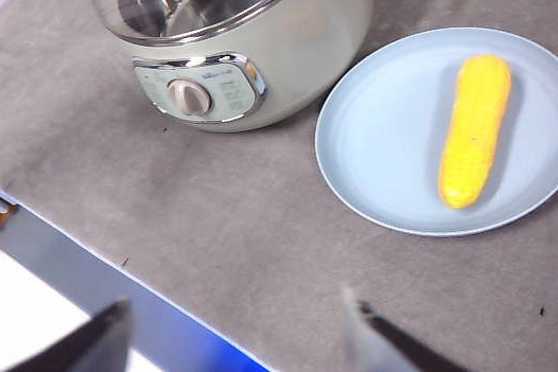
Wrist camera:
- Which side is the lid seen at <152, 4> on compared to the plate seen at <383, 124> in the image, right or left?
= left
- Which side is the yellow corn on compared to the lid in the image, right or left?
= right
- To reach the plate seen at <383, 124> in this image, which way should the lid go vertically?
= down
- Determine whether the yellow corn is down or up from the lid in the image.
= down
